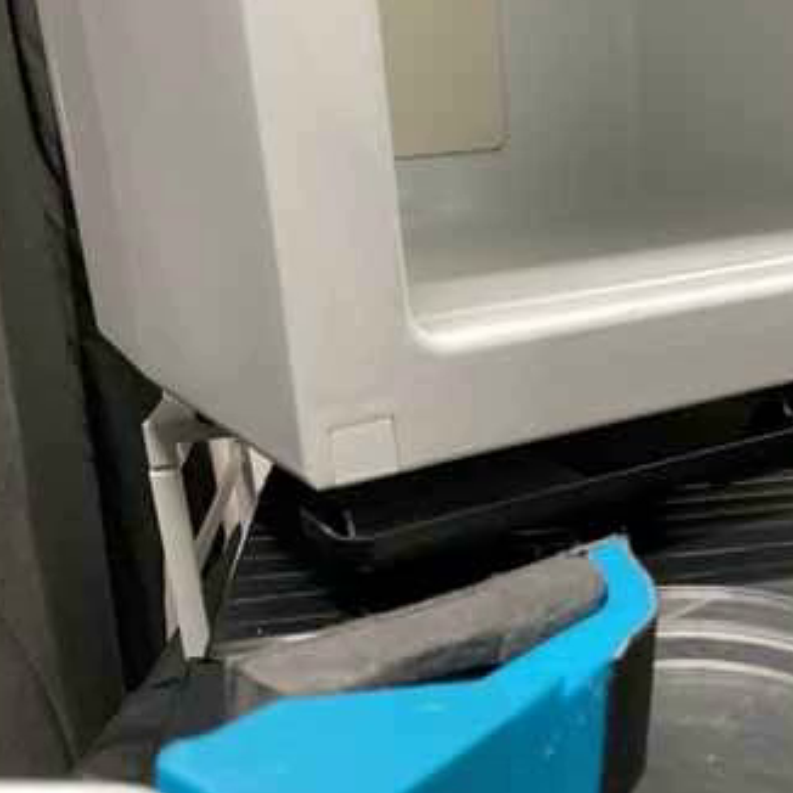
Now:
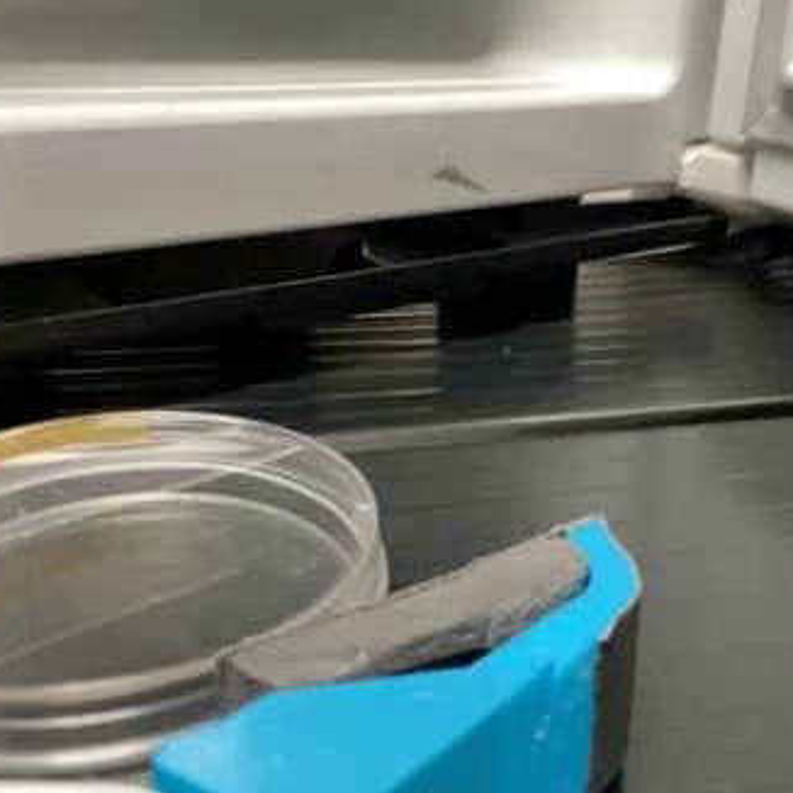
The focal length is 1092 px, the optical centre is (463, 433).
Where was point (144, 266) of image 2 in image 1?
[606, 439]
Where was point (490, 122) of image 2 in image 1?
out of view
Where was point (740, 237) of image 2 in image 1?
out of view
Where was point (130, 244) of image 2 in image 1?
[604, 422]
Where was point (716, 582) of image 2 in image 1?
out of view
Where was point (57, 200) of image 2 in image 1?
[553, 391]
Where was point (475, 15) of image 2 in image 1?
out of view
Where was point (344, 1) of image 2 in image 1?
[697, 183]
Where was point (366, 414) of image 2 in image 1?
out of view
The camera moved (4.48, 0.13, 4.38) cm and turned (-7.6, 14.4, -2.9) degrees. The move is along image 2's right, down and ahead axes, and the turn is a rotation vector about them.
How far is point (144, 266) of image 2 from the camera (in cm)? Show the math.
In image 1: (606, 439)
Lens distortion: small
Without the rotation = (606, 439) rotated by (7.6, -14.4, 2.9) degrees = (333, 293)
Shift in x = 333 - 144 = 189 px
Pixels from centre = 333 - 463 = -130 px
Depth = (focal length * move right - pixels from centre * move ahead) / shift = (1092 * 4.48 - (-130) * 4.38) / 189 = (4892.16 - (-569.4)) / 189 = 5461.56 / 189 = 28.9 cm
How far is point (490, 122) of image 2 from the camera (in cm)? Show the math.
In image 1: out of view, so can't triangulate
Estimated depth: about 34.4 cm
